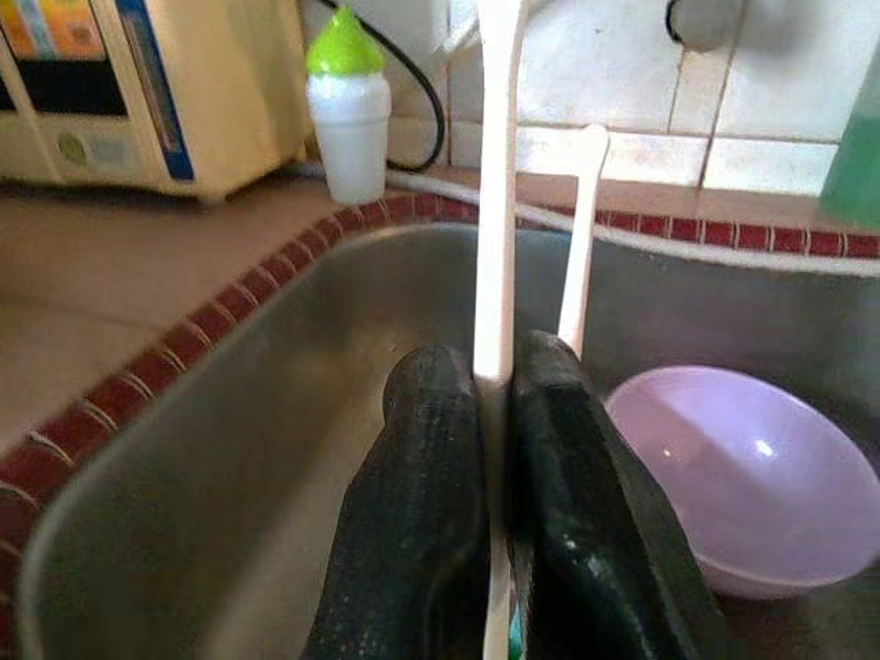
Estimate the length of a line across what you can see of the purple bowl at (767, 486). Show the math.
True size ≈ 13.9 cm
Endpoints: (696, 366), (825, 585)
Apparent size = sqrt((825 - 696)^2 + (585 - 366)^2) = 254 px
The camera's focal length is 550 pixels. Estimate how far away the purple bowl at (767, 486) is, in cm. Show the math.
Distance from the camera = focal length * true size / apparent size = 550 * 13.9 / 254 = 30.1 cm
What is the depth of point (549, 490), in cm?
6.0
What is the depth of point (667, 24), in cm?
36.8
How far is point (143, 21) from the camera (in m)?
0.29
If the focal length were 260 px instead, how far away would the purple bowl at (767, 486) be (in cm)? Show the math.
Distance from the camera = focal length * true size / apparent size = 260 * 13.9 / 254 = 14.2 cm
